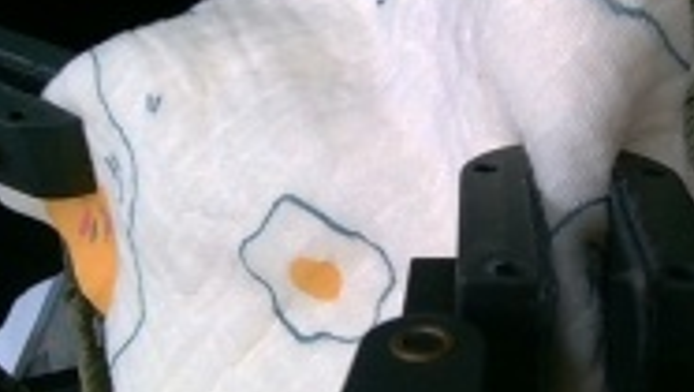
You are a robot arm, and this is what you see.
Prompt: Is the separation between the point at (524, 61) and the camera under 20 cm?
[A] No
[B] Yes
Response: B

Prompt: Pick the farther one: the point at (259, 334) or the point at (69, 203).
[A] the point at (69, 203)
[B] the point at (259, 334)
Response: A

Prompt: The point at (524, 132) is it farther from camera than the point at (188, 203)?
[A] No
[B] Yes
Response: A

